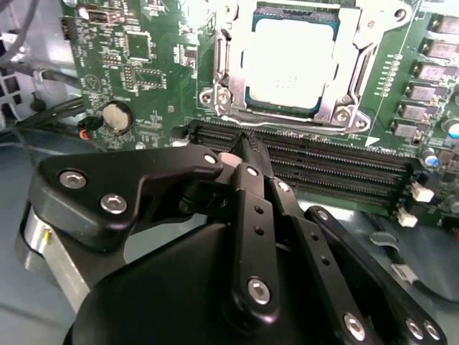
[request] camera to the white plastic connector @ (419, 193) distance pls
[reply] Approximately 6.2 inches.
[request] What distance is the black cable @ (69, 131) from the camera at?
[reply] Approximately 9.8 inches.
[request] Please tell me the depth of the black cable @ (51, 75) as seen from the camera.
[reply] Approximately 8.7 inches.
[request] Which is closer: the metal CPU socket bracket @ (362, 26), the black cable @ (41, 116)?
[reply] The metal CPU socket bracket.
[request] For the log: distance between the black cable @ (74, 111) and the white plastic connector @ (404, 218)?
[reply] Approximately 9.8 inches.
